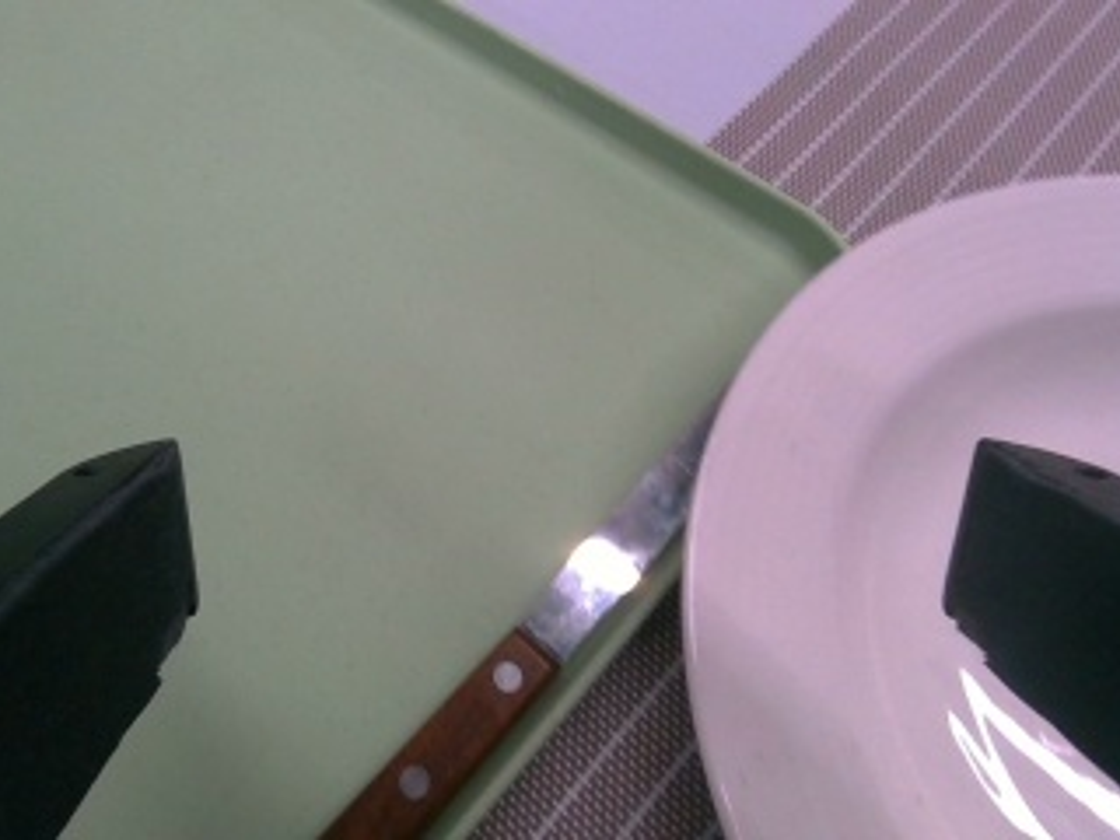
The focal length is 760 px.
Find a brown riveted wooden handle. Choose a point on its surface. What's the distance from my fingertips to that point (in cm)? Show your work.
Where the fingertips would meet: at (555, 463), depth ~ 11.2 cm
Brown riveted wooden handle: at (418, 782), depth ~ 15.1 cm
Forward = object depth - fingertip depth = 15.1 - 11.2 = 3.9 cm
Right of the fingertips ~ -2.4 cm
Down from the fingertips ~ 6.6 cm
Total distance = sqrt(forward**2 + right**2 + down**2) = sqrt(3.9**2 + (-2.4)**2 + 6.6**2) = 8.0 cm
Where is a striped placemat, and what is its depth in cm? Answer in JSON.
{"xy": [943, 99], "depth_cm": 23.5}
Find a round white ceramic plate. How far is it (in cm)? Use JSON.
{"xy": [1023, 323], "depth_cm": 17.0}
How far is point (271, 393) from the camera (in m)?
0.201
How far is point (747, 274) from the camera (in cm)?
21.0
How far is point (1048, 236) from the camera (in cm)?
17.3
